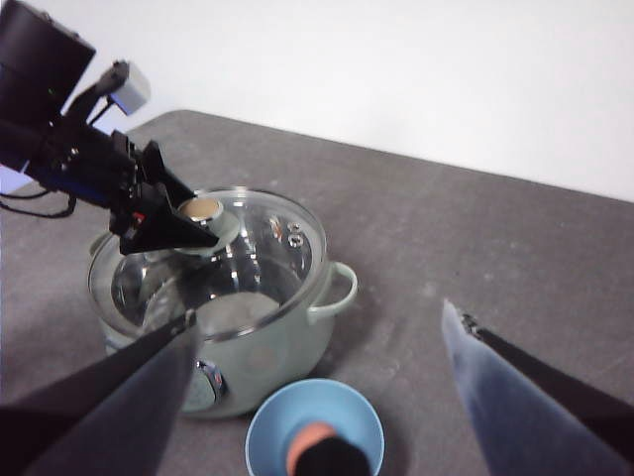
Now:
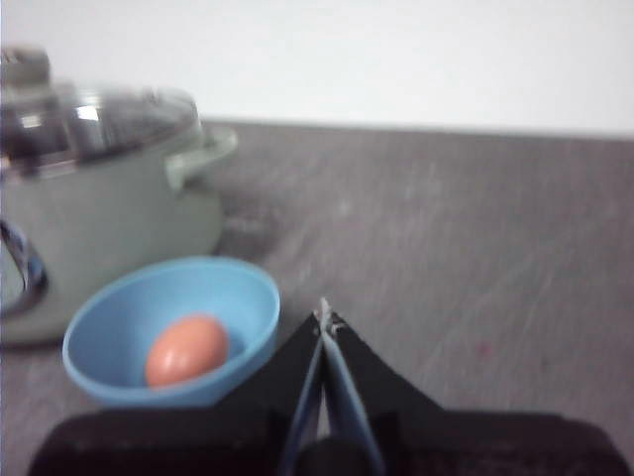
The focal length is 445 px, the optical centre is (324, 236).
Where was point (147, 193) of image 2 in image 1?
[293, 332]
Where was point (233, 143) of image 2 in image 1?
[354, 286]
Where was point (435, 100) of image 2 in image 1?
[524, 160]
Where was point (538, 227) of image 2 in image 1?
[595, 347]
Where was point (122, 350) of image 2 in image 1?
[273, 442]
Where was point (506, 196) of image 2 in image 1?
[574, 300]
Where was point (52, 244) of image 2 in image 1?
[234, 373]
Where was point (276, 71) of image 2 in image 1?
[375, 111]
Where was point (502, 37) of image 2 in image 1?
[601, 118]
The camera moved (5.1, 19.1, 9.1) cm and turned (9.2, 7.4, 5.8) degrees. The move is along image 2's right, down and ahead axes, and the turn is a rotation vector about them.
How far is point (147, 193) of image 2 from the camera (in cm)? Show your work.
Same point in image 1: (293, 332)
Lens distortion: small
Corrected for the turn = (293, 332) rotated by (-9.2, -7.4, -5.8) degrees = (246, 418)
Parallax in y = 418 − 193 = 225 px
Pixels from centre = 418 − 236 = 182 px
Depth = (focal length × move down − pixels from centre × move ahead) / parallax = (445 × 19.1 − 182 × 9.1) / 225 = (8499.5 − 1656.2) / 225 = 6843.3 / 225 = 30.4 cm
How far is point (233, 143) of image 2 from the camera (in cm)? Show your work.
Same point in image 1: (354, 286)
Lens distortion: small
Corrected for the turn = (354, 286) rotated by (-9.2, -7.4, -5.8) degrees = (305, 360)
Parallax in y = 360 − 143 = 217 px
Pixels from centre = 360 − 236 = 124 px
Depth = (focal length × move down − pixels from centre × move ahead) / parallax = (445 × 19.1 − 124 × 9.1) / 217 = (8499.5 − 1128.4) / 217 = 7371.1 / 217 = 34.0 cm
